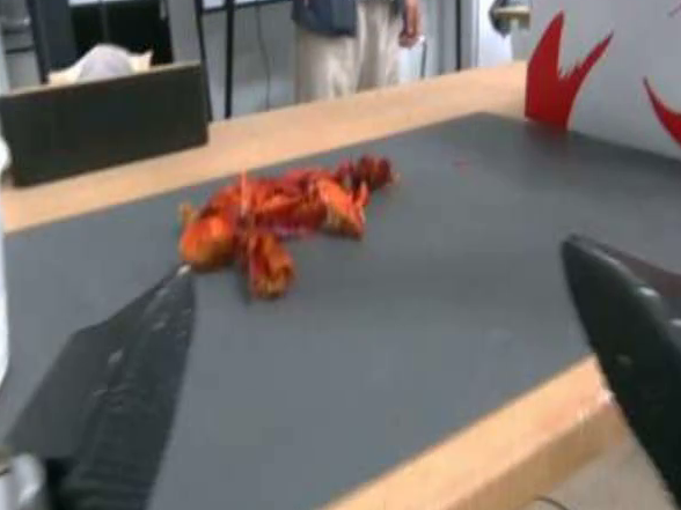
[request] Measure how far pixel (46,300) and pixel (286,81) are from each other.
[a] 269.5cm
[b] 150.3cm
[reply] [a]
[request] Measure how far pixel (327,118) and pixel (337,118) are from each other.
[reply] 1.6cm
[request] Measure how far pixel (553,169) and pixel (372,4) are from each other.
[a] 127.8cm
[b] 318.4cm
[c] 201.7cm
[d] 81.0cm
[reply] [a]
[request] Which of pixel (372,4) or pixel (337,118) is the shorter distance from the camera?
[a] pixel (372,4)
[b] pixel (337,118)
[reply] [b]
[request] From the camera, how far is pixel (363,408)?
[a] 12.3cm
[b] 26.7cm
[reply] [b]
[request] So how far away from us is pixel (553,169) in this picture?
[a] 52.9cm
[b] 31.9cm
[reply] [a]
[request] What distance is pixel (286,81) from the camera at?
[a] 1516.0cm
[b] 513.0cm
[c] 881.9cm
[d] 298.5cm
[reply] [d]
